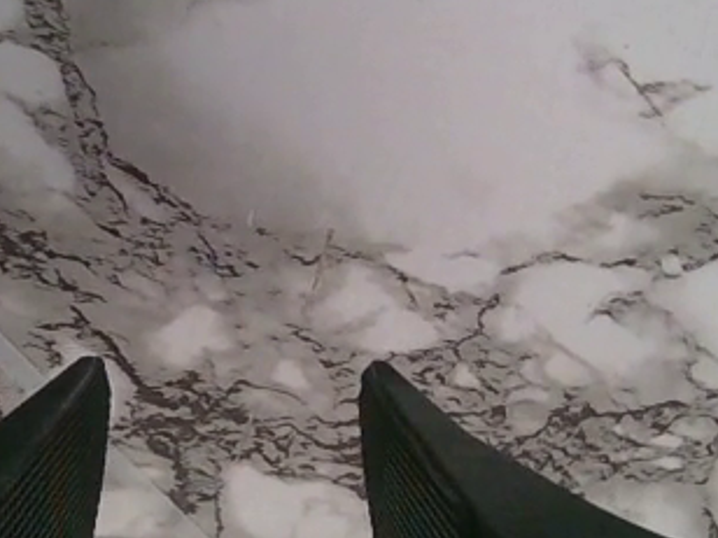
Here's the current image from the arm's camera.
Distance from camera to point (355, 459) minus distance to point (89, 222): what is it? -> 1.0 inches
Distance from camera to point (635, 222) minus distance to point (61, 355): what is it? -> 2.0 inches
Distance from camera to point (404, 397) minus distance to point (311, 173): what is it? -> -2.6 inches
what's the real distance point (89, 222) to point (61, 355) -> 1.0 inches
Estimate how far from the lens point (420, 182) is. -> 7.9 inches
